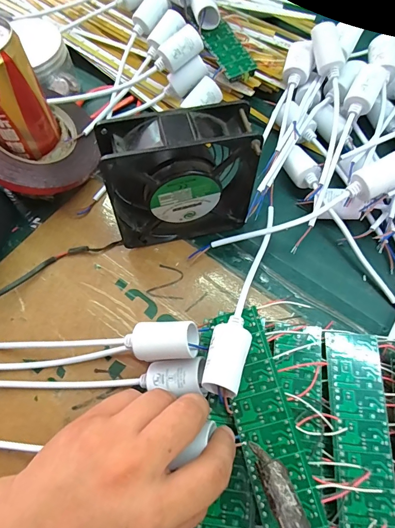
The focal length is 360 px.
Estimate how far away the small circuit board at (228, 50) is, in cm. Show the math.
Endpoints: (218, 25), (253, 75)
Actual size ≈ 6.8 cm
Size in pixels = √((253 - 218)² + (75 - 25)²) = 61 px
Depth = focal length · actual size / size in pixels = 360 · 6.8 / 61 = 40.1 cm
